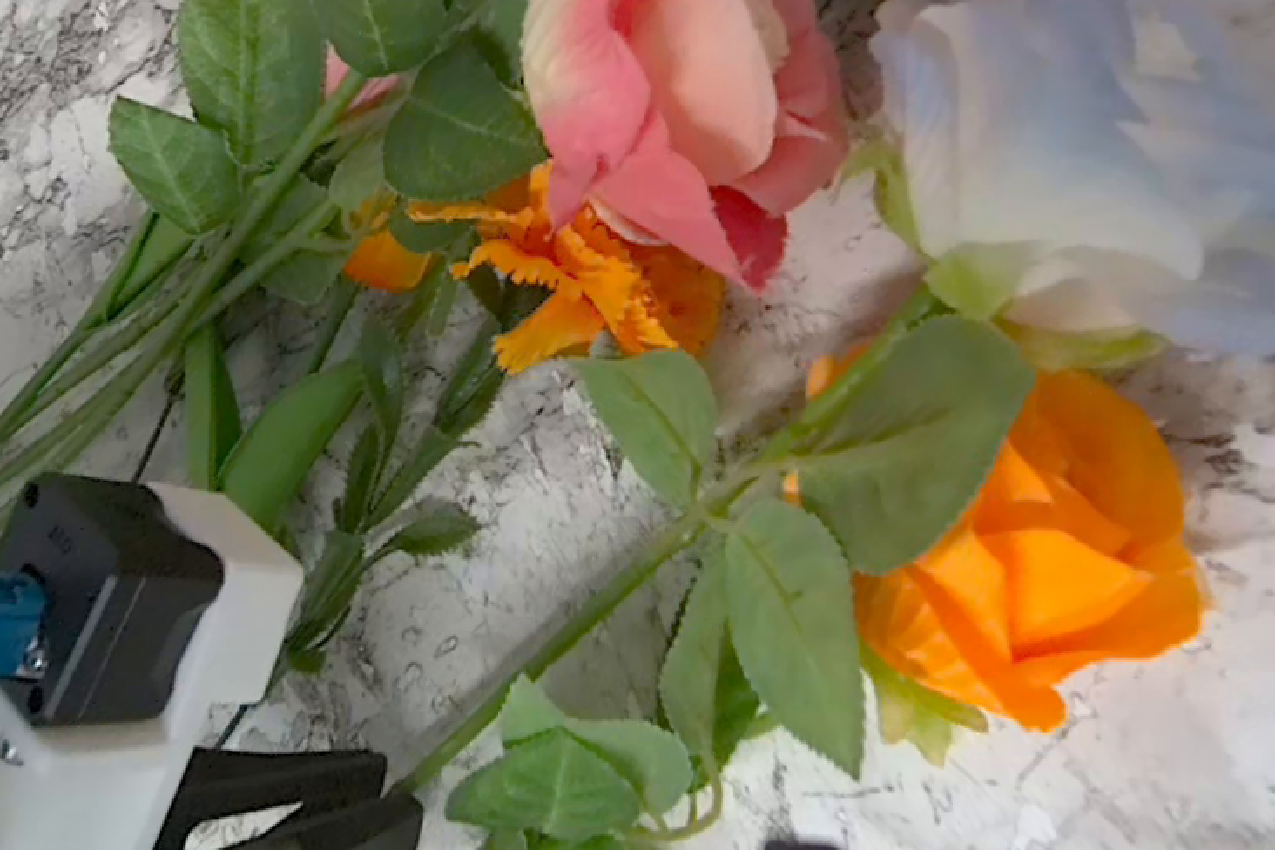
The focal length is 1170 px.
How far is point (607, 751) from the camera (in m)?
0.244
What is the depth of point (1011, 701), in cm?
19.3
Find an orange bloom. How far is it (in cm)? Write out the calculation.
Pixel: (1061, 577)
Edges: (946, 695), (1168, 452)
Apparent span = √((1168 − 946)² + (695 − 452)²) = 329 px
Actual span ≈ 5.3 cm
Depth = focal length × actual span ÷ apparent span = 1170 × 5.3 ÷ 329 = 18.8 cm
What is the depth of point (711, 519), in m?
0.226
